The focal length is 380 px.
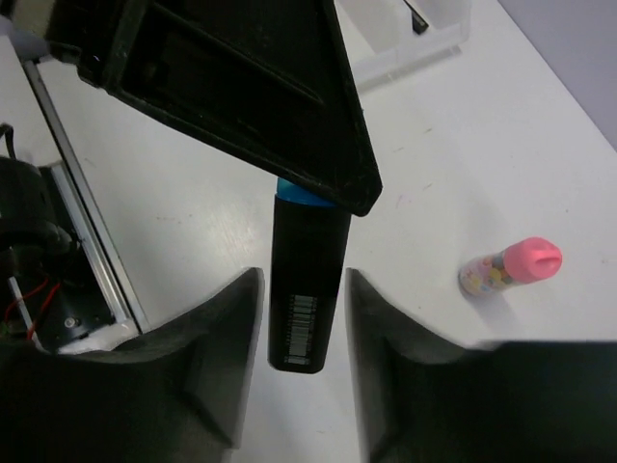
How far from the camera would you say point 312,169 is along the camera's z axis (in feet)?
0.410

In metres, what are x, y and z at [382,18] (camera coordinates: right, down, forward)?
(0.090, -0.289, 0.517)

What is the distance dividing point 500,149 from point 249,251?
388 millimetres

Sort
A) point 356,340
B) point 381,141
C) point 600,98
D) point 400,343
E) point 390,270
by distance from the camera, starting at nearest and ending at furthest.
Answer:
point 400,343
point 356,340
point 390,270
point 381,141
point 600,98

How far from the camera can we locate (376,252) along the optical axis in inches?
18.45

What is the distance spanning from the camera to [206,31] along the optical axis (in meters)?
0.104

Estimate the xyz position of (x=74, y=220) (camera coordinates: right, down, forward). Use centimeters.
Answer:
(-27.3, -0.9, 42.2)

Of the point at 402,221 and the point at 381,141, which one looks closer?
the point at 402,221

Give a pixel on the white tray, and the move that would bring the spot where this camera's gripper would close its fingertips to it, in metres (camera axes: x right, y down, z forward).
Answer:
(405, 58), offset (0.130, -0.258, 0.379)

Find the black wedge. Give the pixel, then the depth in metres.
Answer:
[241,95], 0.113 metres

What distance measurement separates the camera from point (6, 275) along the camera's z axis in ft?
1.051

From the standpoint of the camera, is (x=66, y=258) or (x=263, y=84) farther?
(x=66, y=258)

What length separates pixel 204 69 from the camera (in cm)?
10.8

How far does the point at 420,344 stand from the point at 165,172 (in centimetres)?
44.5

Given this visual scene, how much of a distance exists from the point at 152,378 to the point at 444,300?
0.453 meters

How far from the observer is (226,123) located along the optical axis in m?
0.114

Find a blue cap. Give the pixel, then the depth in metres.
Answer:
(297,194), 0.134 metres

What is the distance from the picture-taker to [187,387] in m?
0.067

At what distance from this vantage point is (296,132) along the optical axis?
0.120 meters

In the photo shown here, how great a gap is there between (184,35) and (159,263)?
0.365 meters
